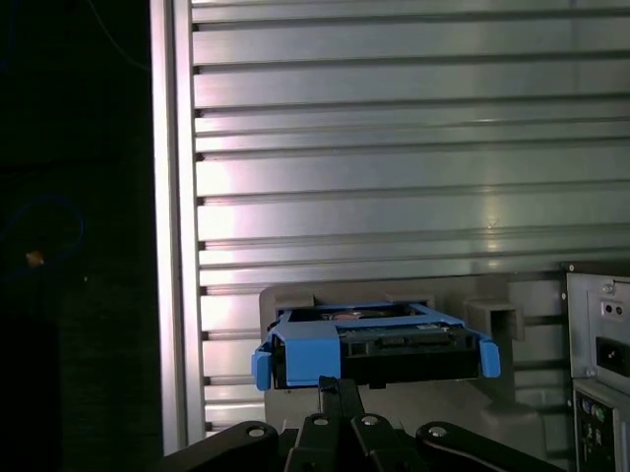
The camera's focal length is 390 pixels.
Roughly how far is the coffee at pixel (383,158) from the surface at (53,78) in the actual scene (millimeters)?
Not in the image.
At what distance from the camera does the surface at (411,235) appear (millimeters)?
347 millimeters.
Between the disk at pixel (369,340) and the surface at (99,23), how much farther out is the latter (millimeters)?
984 millimeters.
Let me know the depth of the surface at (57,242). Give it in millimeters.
1153 millimeters.
